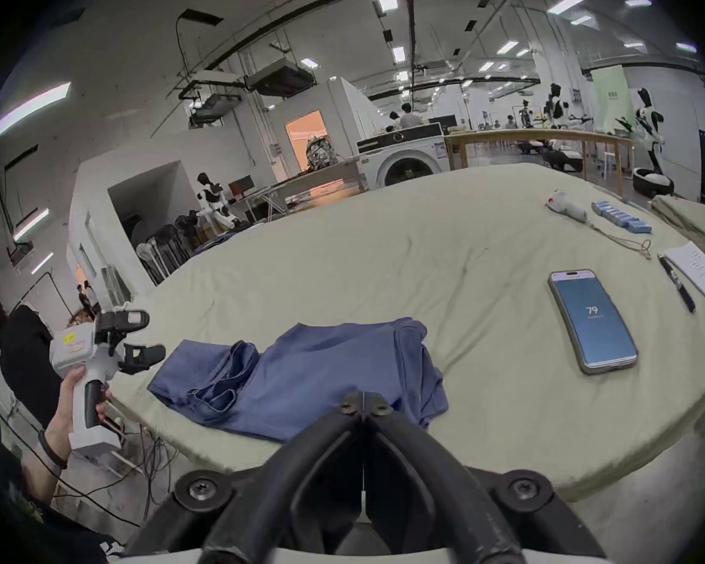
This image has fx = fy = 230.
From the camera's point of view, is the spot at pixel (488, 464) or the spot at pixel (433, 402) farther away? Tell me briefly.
The spot at pixel (433, 402), by depth.
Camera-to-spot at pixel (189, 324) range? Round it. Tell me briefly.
That's 49 cm.
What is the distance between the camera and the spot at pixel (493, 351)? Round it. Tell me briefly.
The depth is 19 cm.
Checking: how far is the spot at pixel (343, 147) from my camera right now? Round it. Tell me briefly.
577 cm.
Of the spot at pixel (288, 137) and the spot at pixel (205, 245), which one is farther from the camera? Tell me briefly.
The spot at pixel (288, 137) is further.
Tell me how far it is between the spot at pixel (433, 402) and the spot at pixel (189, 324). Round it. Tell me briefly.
57 cm or so.
